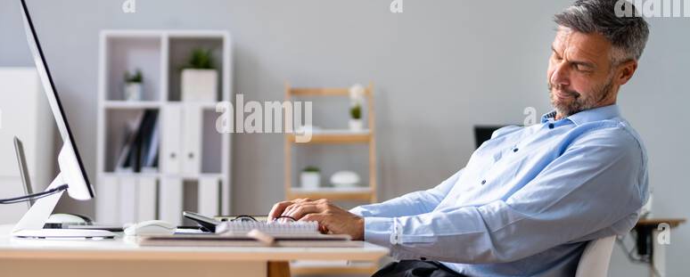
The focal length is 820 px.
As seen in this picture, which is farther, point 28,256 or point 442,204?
point 442,204

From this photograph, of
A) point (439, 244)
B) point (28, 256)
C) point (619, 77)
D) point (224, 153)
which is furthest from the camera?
point (224, 153)

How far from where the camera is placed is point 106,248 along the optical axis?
122 centimetres

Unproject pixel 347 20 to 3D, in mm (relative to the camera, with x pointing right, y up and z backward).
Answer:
(8, 596, -4176)

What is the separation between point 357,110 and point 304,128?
0.87ft

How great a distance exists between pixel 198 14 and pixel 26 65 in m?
0.92

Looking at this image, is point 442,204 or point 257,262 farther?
point 442,204

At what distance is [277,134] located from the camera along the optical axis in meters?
4.12

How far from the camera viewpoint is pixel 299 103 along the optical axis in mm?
4113

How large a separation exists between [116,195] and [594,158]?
8.52 feet

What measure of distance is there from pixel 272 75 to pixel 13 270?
2.84 metres

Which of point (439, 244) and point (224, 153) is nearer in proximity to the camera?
point (439, 244)

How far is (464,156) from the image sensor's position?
13.7 ft

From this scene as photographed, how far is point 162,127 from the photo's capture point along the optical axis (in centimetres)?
377

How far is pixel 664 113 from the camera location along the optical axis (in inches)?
169

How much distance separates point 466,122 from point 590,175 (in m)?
2.58

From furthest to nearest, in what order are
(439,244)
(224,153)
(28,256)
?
(224,153), (439,244), (28,256)

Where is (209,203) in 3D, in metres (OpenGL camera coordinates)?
(-0.63, -0.30, -3.75)

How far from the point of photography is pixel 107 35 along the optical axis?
3.83m

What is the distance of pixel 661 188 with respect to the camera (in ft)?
14.0

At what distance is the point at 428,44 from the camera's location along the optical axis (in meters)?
4.20

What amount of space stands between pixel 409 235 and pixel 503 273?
10.6 inches

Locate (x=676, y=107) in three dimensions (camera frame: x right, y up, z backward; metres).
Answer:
(1.66, 0.15, -4.30)
